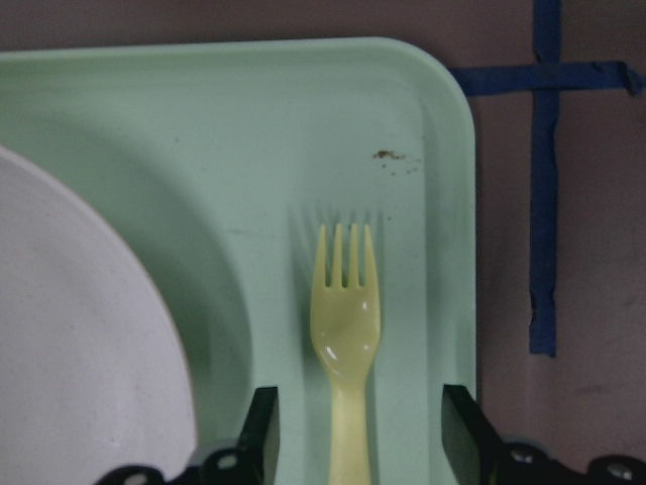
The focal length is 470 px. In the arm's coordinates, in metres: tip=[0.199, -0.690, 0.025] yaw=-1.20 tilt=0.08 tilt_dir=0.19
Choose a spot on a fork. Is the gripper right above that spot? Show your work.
Fork: pixel (346, 333)
Spot straight below the gripper: (356, 397)
Offset right in the picture ≈ -0.003 m
Offset up in the picture ≈ 0.025 m
Picture right, in the arm's axes = (cos(yaw), sin(yaw)) = (cos(-1.20), sin(-1.20)) = (0.362, -0.932)
Picture up, in the arm's axes = (-sin(yaw), cos(yaw)) = (0.932, 0.362)
Move = offset right × picture right + offset up × picture up = -0.003 × (0.362, -0.932) + 0.025 × (0.932, 0.362) = (0.022, 0.012) m
New position = tip + move = (0.199, -0.690) + (0.022, 0.012) = (0.221, -0.678) m
Length of the move = √(0.022² + 0.012²) = 0.025 m
Lined up (within 0.02 m)? 0.025 ≥ 0.02, so no
